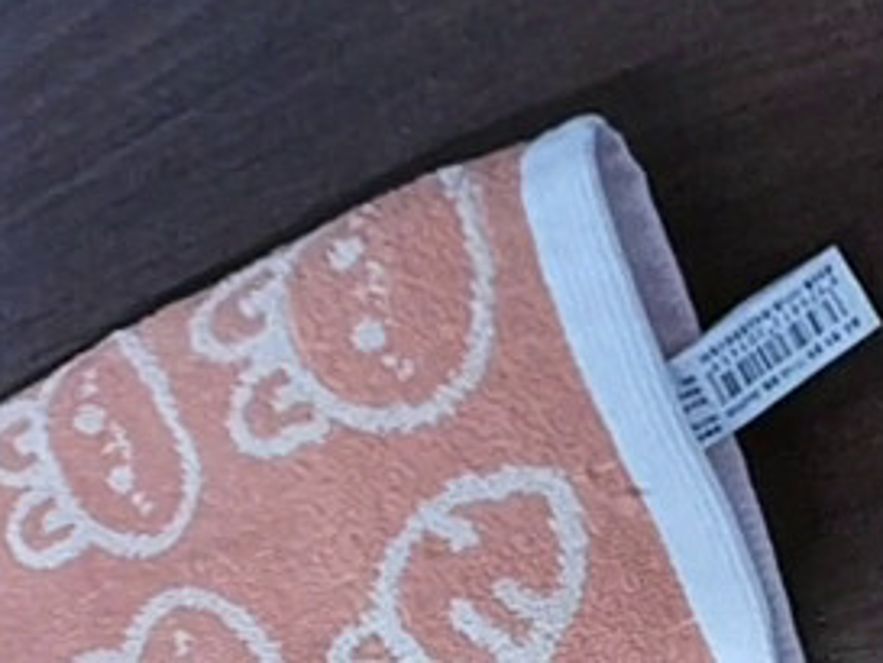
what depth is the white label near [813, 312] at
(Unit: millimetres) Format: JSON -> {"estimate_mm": 173}
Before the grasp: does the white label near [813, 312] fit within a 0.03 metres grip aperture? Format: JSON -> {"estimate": true}
